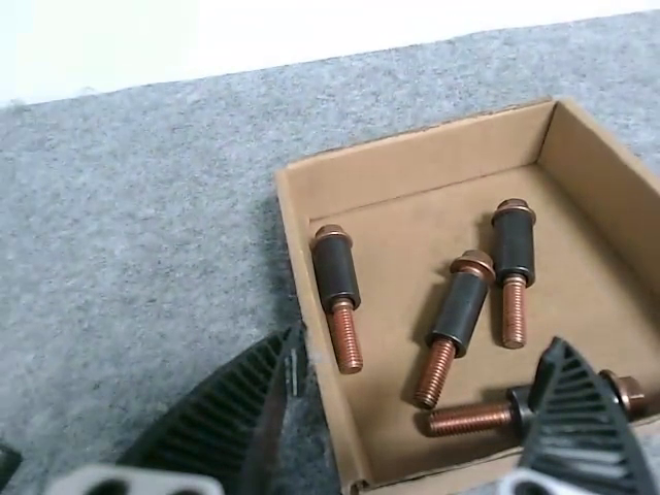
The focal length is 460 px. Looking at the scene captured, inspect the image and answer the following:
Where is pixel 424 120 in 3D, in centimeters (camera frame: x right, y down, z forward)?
(5.5, -8.5, 31.1)

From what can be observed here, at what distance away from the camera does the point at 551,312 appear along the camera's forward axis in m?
0.204

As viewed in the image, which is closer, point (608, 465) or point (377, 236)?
point (608, 465)

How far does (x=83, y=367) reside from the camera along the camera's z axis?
0.711 ft

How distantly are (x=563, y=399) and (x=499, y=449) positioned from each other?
0.093 metres

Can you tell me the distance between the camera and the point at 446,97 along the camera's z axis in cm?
32.6

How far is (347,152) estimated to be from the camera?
233 mm

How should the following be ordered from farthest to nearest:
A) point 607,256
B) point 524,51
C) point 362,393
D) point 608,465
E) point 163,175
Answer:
point 524,51
point 163,175
point 607,256
point 362,393
point 608,465

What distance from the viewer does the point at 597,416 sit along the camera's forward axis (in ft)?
0.274

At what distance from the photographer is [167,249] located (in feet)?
0.857

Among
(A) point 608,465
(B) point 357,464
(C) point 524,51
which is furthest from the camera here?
(C) point 524,51

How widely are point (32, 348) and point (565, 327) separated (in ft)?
0.814

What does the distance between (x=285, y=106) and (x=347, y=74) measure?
59 mm

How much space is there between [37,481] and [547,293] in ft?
0.745

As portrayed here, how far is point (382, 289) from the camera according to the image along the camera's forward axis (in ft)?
0.733

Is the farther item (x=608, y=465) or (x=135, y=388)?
(x=135, y=388)

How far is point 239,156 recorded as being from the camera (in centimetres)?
31.1

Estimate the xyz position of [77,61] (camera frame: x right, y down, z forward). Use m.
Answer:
(-0.213, -0.151, 0.376)

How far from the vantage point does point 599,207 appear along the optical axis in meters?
0.226

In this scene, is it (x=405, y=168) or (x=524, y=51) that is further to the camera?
(x=524, y=51)

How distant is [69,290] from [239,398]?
199 mm

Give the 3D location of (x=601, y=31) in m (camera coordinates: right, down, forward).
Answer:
(0.201, -0.168, 0.361)

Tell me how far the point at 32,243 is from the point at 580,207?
0.309 metres
